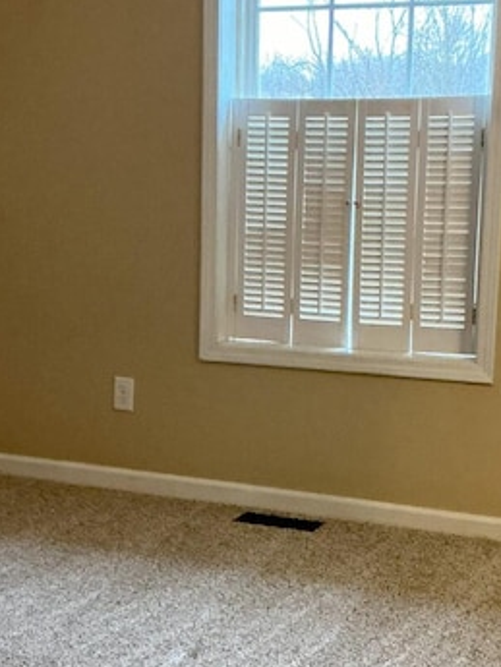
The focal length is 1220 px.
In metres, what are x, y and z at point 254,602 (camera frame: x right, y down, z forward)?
(0.01, 0.73, 3.28)

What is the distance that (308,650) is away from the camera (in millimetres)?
2964

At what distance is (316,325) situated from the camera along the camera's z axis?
4.10 m

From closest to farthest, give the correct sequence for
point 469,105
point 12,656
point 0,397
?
point 12,656 → point 469,105 → point 0,397

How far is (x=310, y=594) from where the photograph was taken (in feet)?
11.0

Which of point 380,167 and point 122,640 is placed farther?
point 380,167

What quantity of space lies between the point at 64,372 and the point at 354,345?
110cm

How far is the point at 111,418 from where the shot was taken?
4.40m

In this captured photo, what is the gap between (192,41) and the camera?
4.12 metres

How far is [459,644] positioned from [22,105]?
2485mm

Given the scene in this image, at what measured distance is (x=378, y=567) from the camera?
3.59 metres

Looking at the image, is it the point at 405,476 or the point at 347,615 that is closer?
the point at 347,615

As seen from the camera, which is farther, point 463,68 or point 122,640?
point 463,68

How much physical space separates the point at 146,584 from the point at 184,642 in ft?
1.41

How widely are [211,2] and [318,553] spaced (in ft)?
5.96

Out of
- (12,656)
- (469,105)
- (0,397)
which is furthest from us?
(0,397)

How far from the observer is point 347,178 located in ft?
13.1

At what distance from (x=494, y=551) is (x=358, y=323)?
0.85m

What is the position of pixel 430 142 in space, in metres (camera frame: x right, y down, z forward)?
(0.55, -0.59, 3.88)

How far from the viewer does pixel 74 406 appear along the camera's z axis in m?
4.45

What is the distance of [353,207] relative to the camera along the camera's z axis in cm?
399

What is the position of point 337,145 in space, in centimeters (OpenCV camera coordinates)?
(28, -60, 398)

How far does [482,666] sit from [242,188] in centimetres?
186
